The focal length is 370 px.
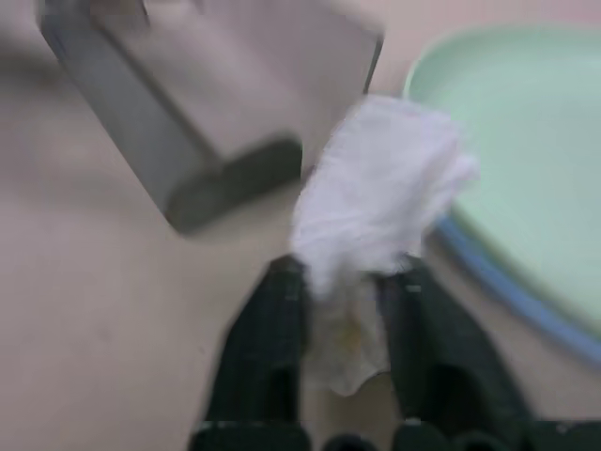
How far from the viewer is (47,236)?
129mm

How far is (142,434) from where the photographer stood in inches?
3.79

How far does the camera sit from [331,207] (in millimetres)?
93

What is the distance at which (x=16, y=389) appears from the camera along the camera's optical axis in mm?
101

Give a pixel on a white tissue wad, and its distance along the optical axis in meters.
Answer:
(376,178), 0.093 meters

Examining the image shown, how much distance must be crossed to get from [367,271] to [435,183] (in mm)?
30

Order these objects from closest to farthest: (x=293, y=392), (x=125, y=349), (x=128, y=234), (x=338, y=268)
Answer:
1. (x=293, y=392)
2. (x=338, y=268)
3. (x=125, y=349)
4. (x=128, y=234)

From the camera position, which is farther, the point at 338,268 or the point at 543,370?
the point at 543,370

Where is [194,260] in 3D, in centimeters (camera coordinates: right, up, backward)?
(-3.5, -1.2, -12.7)

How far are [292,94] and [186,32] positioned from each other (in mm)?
79

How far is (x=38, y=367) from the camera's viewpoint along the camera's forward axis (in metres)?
0.104

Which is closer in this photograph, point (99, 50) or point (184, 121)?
point (184, 121)

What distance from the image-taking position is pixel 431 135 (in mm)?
96

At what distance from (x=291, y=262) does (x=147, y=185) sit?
67 millimetres

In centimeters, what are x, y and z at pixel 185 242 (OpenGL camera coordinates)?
(-3.9, -0.6, -13.2)

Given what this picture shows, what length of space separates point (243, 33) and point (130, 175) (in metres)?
0.107

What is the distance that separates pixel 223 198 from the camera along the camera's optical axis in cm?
13.0

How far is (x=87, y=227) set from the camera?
13.2cm
